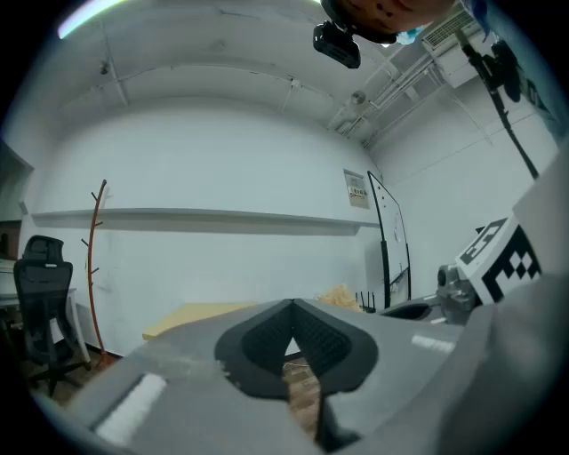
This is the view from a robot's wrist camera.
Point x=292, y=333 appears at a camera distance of 9.9 cm.
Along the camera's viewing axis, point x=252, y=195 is 106.7 cm out.
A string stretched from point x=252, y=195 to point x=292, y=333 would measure 107.7 cm.
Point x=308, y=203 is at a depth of 123.7 cm.
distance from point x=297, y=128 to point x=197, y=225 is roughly 155.7 cm
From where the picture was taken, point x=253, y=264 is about 110.8 cm away.
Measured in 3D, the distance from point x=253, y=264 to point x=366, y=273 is 137.4 cm.
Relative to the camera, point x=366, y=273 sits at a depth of 150.8 cm.
